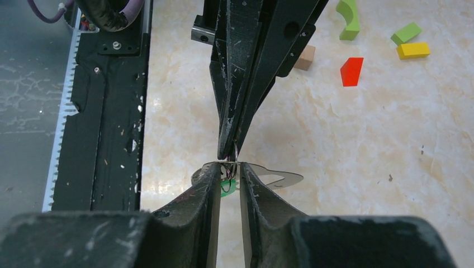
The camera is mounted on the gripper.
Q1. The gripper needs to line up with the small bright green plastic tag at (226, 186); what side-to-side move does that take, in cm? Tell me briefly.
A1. Just about 0.3 centimeters left.

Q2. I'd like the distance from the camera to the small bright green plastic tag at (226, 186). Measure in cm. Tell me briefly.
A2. About 15.2 centimeters from the camera.

